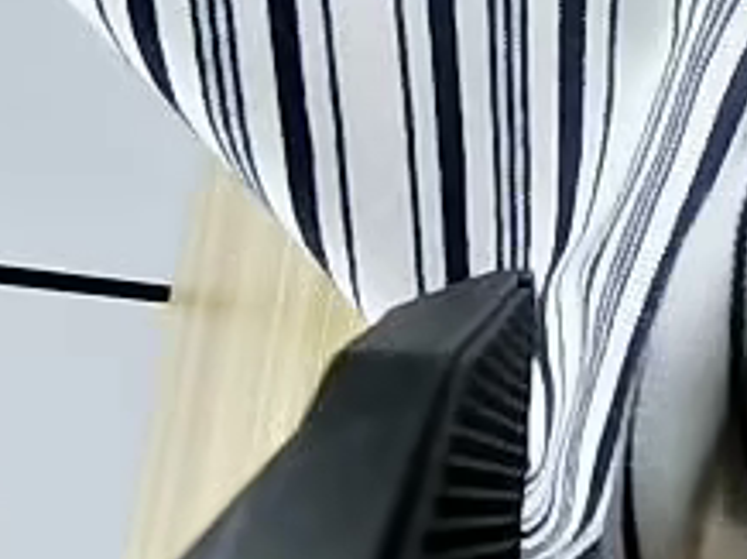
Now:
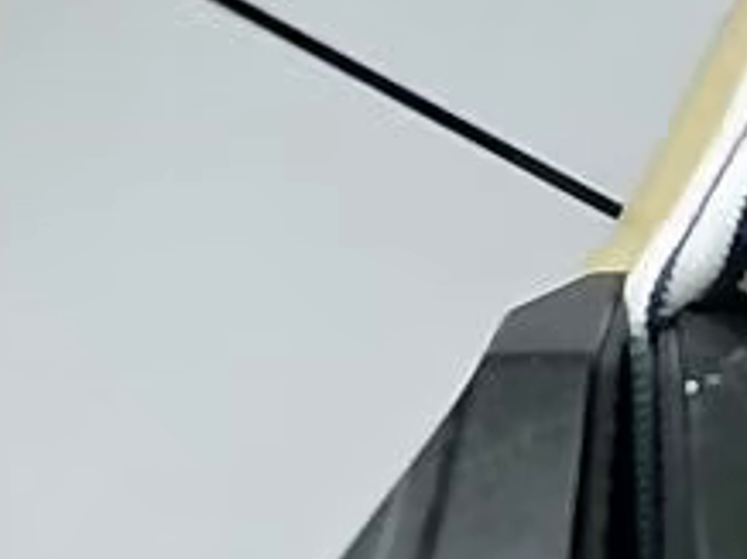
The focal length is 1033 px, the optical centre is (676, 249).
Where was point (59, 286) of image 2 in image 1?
out of view
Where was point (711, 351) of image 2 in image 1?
on the gripper
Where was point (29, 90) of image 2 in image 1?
out of view
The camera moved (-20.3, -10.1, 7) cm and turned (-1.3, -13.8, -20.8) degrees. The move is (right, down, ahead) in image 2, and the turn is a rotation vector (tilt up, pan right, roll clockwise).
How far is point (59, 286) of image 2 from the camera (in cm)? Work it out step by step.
Match in image 1: out of view, so can't triangulate
Depth by eye ≈ 112.9 cm
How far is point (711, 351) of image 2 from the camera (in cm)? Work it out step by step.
Match in image 1: it moves with the camera, so can't triangulate
Depth by eye ≈ 7.8 cm
